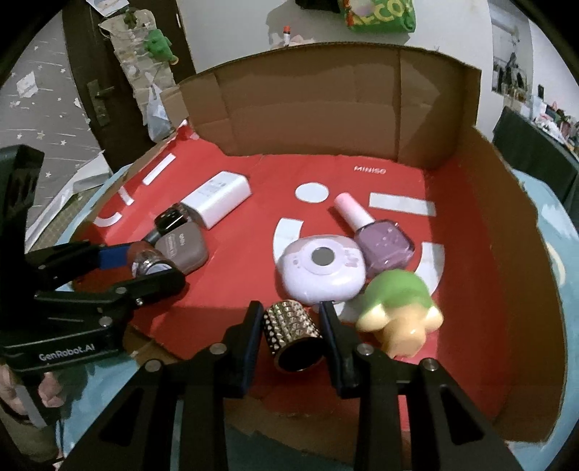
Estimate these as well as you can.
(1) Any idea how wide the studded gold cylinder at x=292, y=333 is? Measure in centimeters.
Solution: Somewhere near 2.4 cm.
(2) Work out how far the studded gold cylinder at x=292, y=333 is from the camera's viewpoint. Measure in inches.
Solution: It's roughly 3.6 in from the lens.
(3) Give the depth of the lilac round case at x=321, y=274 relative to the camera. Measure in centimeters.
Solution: Close to 12.2 cm.
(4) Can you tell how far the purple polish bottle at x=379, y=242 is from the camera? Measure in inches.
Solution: Maybe 5.2 in.
